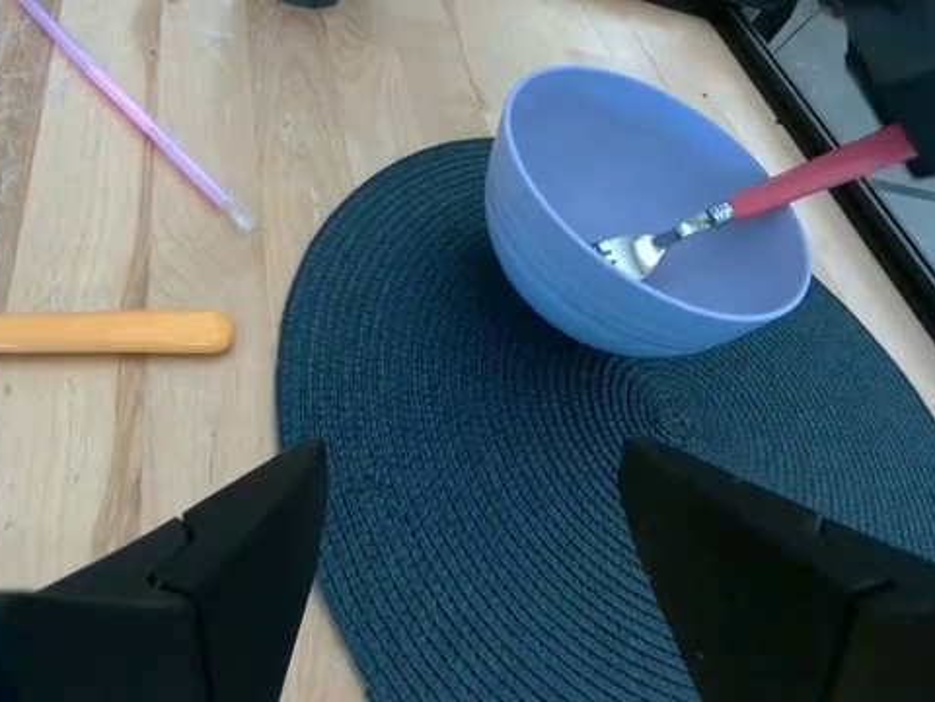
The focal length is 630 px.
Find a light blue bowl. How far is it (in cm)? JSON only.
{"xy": [612, 158], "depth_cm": 32.2}
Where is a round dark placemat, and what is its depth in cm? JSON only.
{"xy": [474, 416], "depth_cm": 26.4}
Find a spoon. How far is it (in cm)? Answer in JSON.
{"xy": [634, 252], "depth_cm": 30.1}
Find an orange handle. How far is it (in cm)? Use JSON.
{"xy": [170, 330], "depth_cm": 23.1}
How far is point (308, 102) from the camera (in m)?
0.343
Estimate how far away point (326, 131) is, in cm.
33.4
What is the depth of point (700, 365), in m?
0.327
